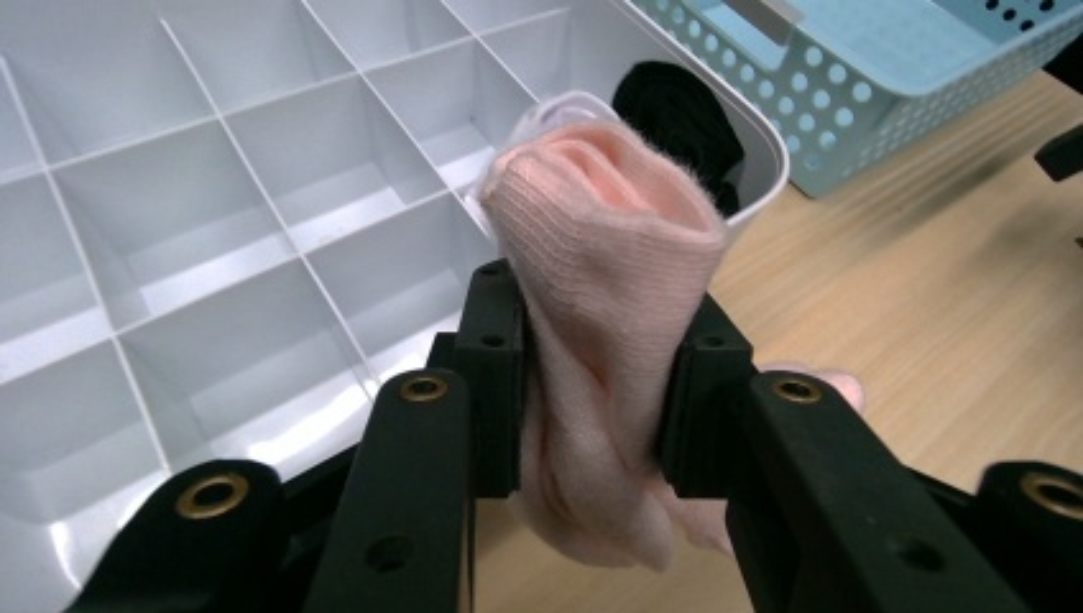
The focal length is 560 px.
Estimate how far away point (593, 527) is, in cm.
9.3
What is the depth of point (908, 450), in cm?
24.7
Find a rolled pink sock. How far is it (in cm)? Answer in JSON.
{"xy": [601, 295], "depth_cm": 8.0}
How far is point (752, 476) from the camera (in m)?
0.074
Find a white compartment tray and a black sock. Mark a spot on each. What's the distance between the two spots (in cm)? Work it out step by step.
White compartment tray: pixel (154, 203), depth ≈ 23.5 cm
Black sock: pixel (678, 108), depth ≈ 23.4 cm
Offset across the image ≈ 22.7 cm
Depth offset = 23.5 - 23.4 = 0.1 cm
Straight-line distance = √(offset across the image² + depth offset²) = √(22.7² + 0.1²) = 22.7 cm
